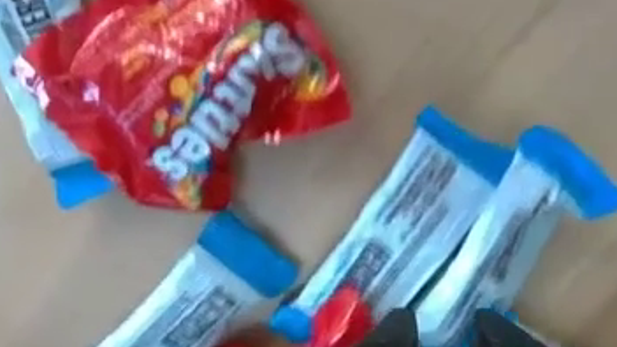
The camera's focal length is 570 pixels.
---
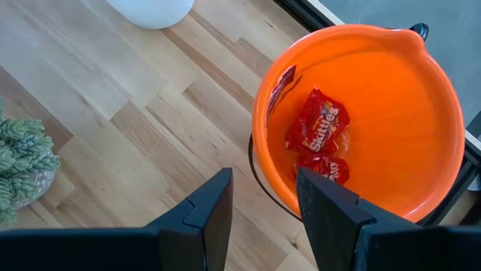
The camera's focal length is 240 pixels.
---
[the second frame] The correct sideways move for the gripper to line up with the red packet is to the right.
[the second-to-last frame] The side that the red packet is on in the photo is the left.
